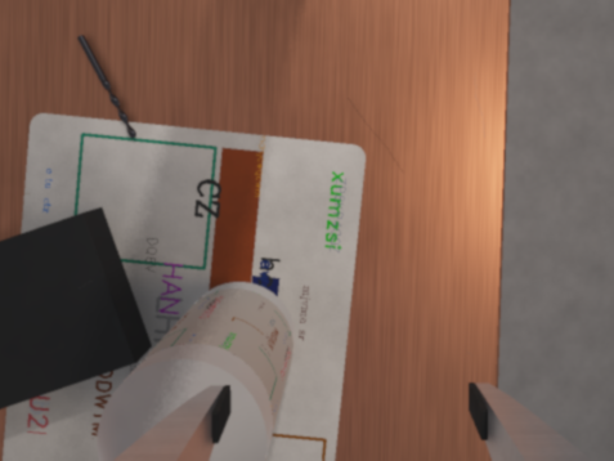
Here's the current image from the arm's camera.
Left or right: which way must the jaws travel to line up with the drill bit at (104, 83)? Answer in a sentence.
The drill bit at (104, 83) is positioned to the gripper's left.
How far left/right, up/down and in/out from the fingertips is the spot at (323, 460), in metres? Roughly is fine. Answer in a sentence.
To touch the spot at (323, 460), the robot must shift its gripper 0.02 meters left, 0.14 meters down and 0.20 meters forward.
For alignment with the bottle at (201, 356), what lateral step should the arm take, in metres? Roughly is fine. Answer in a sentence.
For the fingers to line up with the bottle at (201, 356), the hand should shift 0.06 meters left.
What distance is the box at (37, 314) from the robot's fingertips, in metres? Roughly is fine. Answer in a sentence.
The straight-line distance between the gripper tips and the box at (37, 314) is 0.25 meters.
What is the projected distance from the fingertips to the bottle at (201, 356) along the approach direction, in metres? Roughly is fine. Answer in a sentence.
Moving straight along its axis, the tool tip reaches the level of the bottle at (201, 356) after 0.09 meters.
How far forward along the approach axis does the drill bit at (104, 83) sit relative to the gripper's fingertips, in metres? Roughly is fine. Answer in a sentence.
Counting only the direction the gripper points, the drill bit at (104, 83) is ahead of the jaw tips by 0.20 meters.
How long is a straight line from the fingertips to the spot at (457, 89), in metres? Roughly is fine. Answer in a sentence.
Right now, the spot at (457, 89) is 0.23 meters from the gripper tips.
